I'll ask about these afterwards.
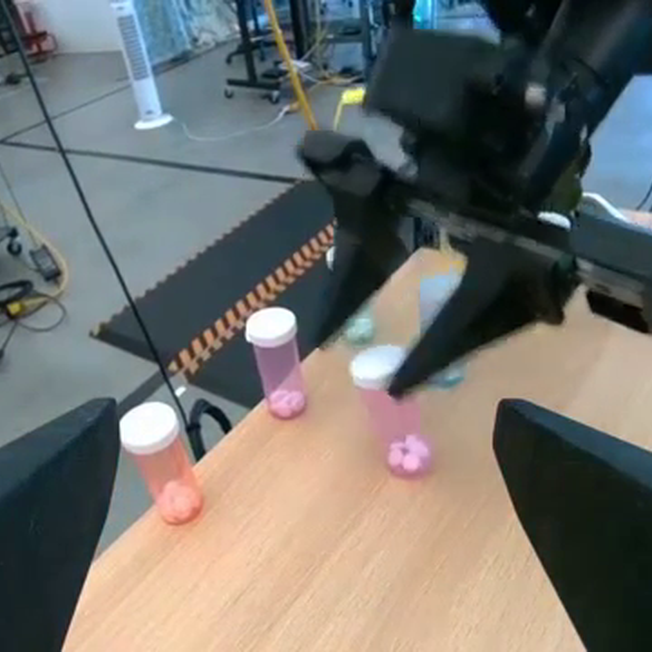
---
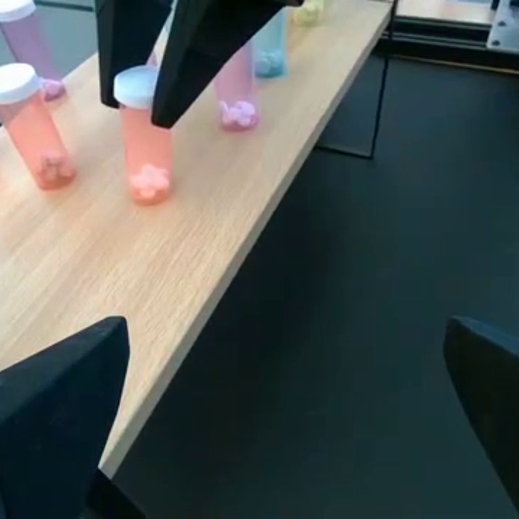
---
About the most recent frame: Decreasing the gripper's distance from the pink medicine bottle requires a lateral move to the left.
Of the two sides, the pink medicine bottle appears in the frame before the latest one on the left.
